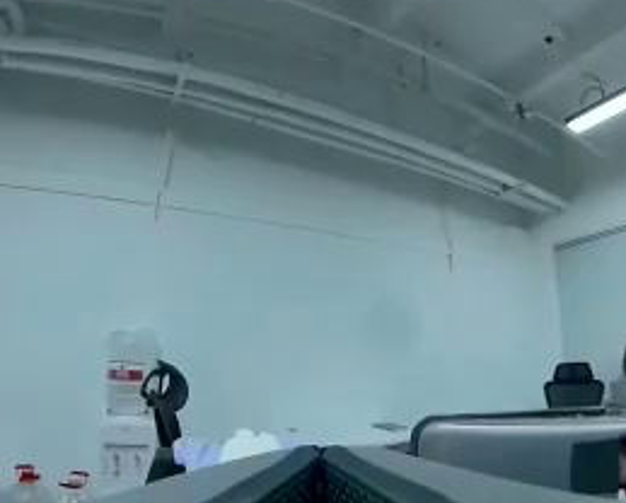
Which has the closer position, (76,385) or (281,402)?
(76,385)

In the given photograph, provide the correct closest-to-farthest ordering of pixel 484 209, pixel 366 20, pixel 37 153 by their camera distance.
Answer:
pixel 37 153 → pixel 366 20 → pixel 484 209

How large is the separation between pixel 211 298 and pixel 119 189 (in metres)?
0.909

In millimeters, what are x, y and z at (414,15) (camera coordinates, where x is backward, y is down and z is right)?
(-2561, -1865, 794)

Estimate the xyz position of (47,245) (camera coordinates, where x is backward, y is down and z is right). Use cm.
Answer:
(-187.7, -4.9, -156.5)

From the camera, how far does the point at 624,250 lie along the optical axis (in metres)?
2.733

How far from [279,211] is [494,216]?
2336 mm

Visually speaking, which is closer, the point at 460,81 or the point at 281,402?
the point at 281,402

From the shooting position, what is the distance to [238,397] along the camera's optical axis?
212.3 centimetres

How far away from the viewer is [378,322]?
265.7cm

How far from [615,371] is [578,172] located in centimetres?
198.0

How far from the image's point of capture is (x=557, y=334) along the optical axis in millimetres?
3255

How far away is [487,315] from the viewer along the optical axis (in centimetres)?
311.0

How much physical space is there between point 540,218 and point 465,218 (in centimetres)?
106.5

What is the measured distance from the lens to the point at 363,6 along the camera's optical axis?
247.4cm

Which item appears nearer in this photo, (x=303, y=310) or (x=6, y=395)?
(x=6, y=395)

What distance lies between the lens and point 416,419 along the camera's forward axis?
2.569m

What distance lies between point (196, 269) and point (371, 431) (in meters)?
1.611

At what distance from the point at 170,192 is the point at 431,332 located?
2.224 m

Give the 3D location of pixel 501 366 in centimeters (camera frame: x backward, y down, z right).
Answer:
(-300.5, 103.4, 171.6)

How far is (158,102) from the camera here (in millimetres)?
2388

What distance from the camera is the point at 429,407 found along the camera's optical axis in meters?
2.635

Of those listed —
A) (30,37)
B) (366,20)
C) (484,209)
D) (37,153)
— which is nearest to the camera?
(30,37)
